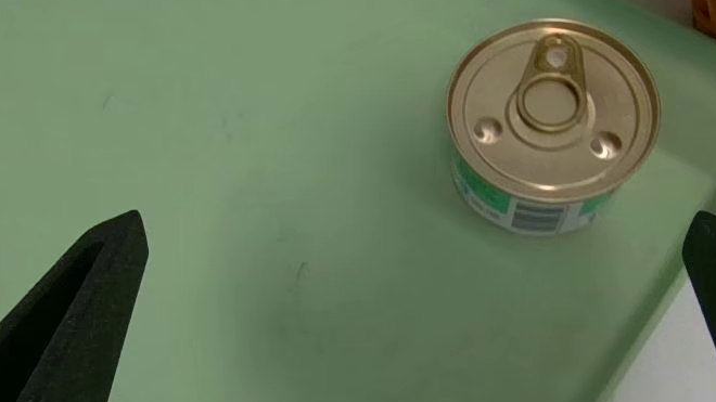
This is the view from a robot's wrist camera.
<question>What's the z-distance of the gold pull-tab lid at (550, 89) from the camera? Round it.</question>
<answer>0.22 metres</answer>
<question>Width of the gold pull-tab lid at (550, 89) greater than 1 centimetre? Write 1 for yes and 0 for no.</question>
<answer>1</answer>
